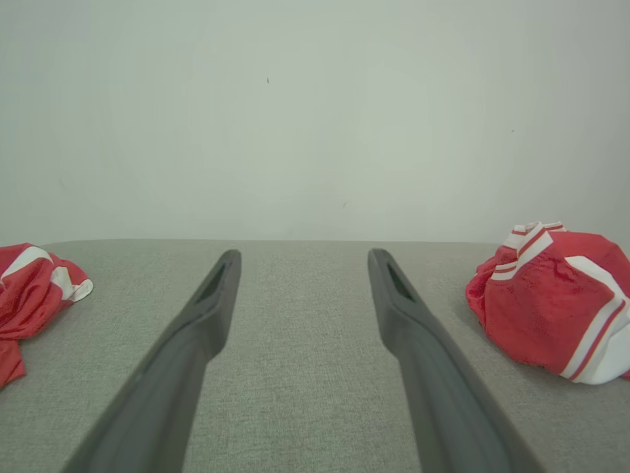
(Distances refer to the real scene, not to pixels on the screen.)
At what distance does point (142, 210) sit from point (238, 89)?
0.312m

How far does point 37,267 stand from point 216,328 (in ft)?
0.913

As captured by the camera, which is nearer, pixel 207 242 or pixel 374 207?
pixel 207 242

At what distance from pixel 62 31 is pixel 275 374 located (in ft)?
2.164

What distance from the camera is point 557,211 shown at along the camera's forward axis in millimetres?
824

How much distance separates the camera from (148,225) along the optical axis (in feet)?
2.123

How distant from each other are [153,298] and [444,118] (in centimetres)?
64.8

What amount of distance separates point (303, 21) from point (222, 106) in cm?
21.4

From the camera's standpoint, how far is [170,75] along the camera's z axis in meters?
0.554

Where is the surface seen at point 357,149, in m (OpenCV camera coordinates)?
(0.088, -0.182, 0.669)

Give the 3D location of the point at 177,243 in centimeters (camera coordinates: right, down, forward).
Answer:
(-19.8, 1.0, 44.8)

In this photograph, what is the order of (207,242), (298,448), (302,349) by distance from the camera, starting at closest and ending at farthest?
(298,448) < (302,349) < (207,242)

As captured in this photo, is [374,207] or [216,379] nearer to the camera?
[216,379]

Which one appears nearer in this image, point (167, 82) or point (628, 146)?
point (167, 82)

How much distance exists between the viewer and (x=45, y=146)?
55.5 centimetres

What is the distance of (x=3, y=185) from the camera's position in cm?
56.4

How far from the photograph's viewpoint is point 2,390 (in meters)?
0.202

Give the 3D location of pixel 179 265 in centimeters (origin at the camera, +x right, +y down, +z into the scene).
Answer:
(-16.5, 3.5, 38.1)

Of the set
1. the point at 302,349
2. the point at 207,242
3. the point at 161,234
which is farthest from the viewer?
the point at 161,234

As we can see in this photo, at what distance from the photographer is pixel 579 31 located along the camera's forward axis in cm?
65.7

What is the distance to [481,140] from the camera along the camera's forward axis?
0.711m

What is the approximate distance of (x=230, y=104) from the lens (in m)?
0.591

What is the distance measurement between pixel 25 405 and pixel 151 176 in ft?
1.624
